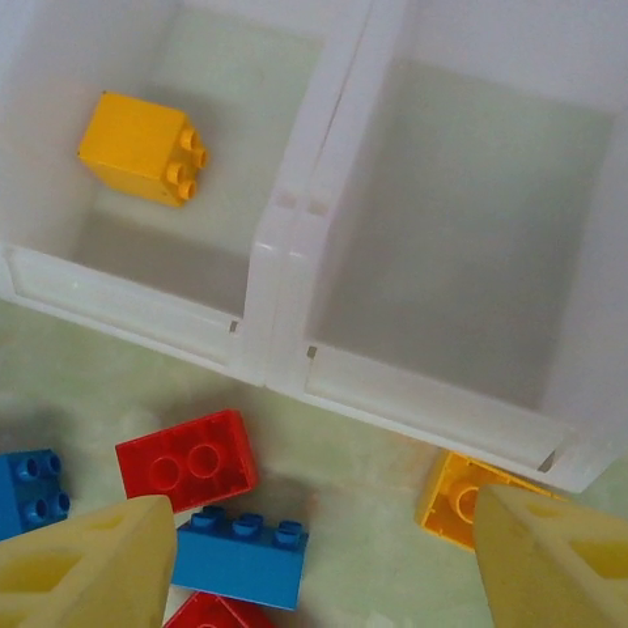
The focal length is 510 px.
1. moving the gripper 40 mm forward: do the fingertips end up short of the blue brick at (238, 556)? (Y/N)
Y.
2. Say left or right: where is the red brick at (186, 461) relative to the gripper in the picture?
Left.
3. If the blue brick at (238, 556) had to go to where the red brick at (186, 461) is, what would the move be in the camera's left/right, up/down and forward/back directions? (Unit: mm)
Left: 23 mm, up: 29 mm, forward: 18 mm.
